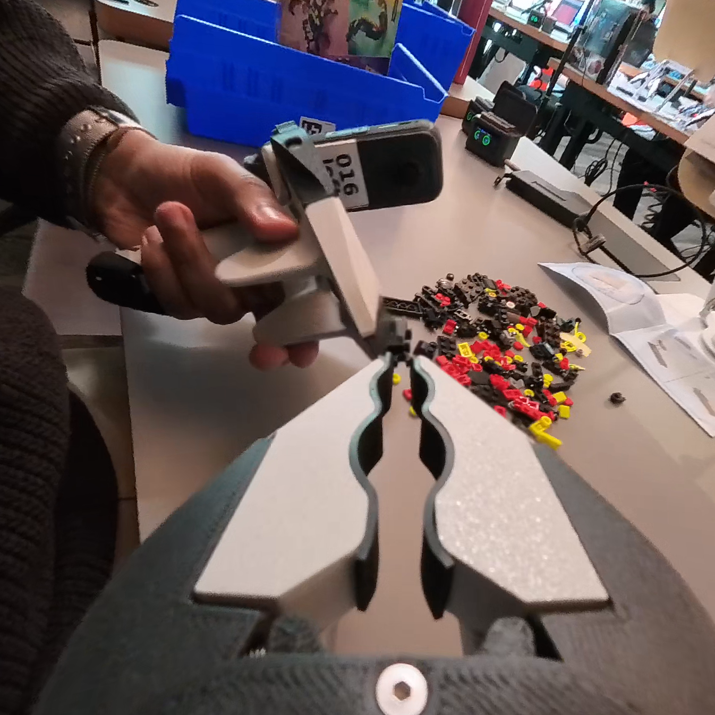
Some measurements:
Where along the depth axis is the point at (502, 595), counting from the camera? Roughly is fine. 6 centimeters
Would the point at (358, 359) be more than 13 centimeters from the camera in this shot? True or false? true
closest to cam between the instruction booklet at (667, 345) and the point at (639, 53)? the instruction booklet at (667, 345)
Does the point at (388, 262) appear closer to the camera than the point at (25, 559) in this picture? True or false? false
What distance is the point at (679, 141) from the camera at? Roughly is fine. 155 centimeters
Along the viewing direction, how far away is the point at (86, 175)? Roughly is fine. 25 centimeters
